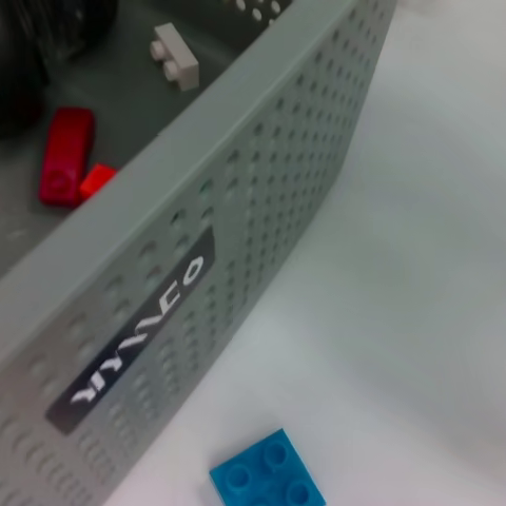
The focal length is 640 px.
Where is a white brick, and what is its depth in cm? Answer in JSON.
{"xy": [175, 58], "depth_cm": 31.4}
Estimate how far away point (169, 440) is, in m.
0.242
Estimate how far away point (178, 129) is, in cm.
11.6
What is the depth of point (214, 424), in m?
0.246
